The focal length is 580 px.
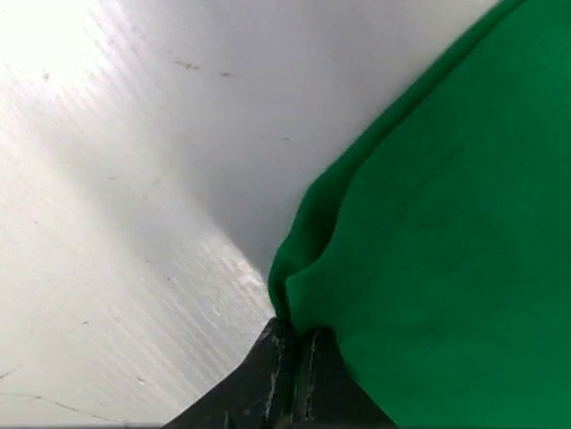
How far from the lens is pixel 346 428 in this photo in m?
0.034

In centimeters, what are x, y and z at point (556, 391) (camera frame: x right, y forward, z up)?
(8.2, 16.7, -5.3)

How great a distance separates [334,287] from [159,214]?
0.150 feet

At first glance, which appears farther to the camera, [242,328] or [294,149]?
[242,328]

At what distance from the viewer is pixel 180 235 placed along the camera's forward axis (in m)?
0.142

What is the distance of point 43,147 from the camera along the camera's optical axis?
13.2 centimetres

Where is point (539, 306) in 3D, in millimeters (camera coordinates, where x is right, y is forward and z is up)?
(68, 151, -25)

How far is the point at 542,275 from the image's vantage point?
14.6 cm

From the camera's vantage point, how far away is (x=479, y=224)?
139 millimetres

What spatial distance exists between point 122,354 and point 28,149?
62 mm

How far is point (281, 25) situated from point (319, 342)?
65 mm

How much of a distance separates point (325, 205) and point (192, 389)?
0.072 metres

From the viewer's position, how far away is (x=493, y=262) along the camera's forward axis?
144 millimetres

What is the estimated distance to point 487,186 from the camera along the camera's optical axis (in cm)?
13.4

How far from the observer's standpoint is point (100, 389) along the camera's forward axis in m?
0.170

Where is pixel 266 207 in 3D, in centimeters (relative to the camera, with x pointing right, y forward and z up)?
(-0.4, 13.8, 0.2)

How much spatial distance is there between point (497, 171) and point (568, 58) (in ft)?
0.091

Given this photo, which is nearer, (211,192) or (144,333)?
(211,192)

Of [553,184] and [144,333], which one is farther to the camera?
[144,333]

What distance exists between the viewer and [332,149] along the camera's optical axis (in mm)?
131

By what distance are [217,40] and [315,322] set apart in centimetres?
7.0
